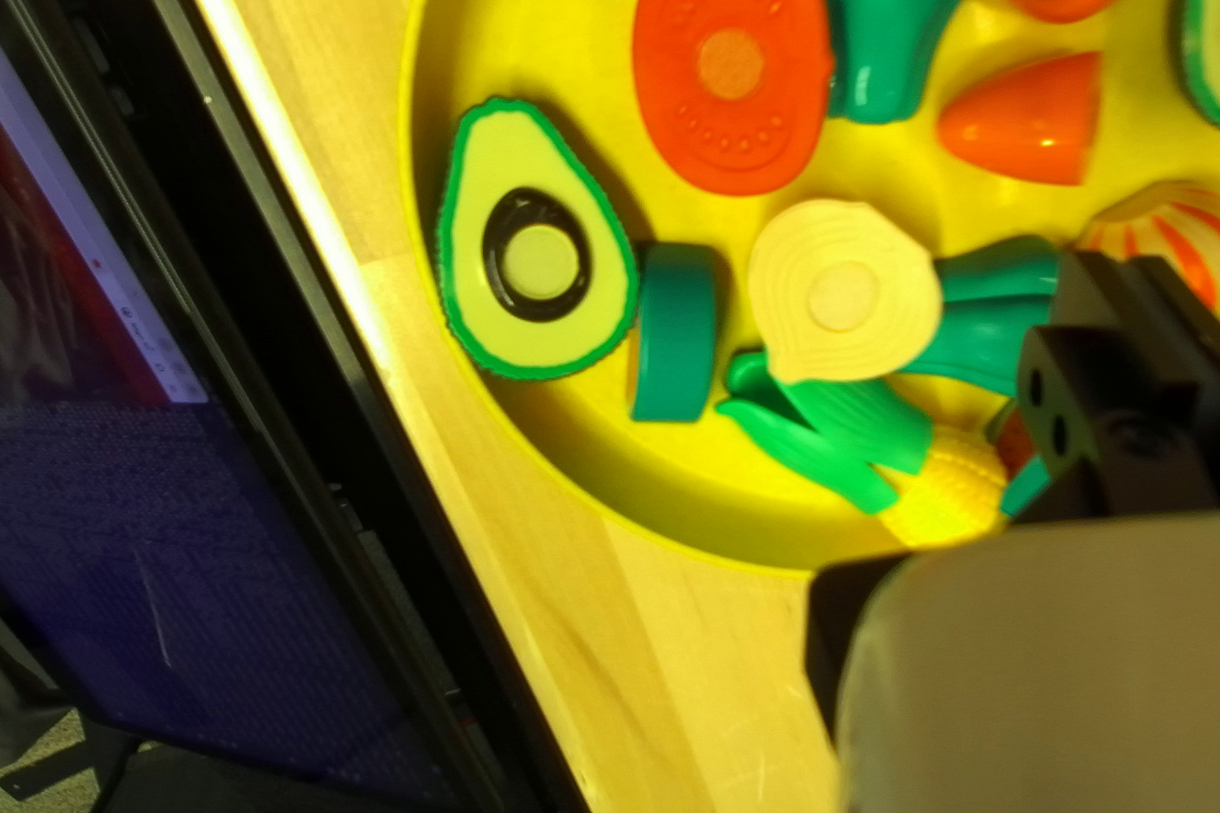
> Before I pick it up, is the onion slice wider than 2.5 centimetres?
Yes
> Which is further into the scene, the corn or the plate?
The plate
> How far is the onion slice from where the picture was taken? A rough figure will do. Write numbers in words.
Twenty-four centimetres
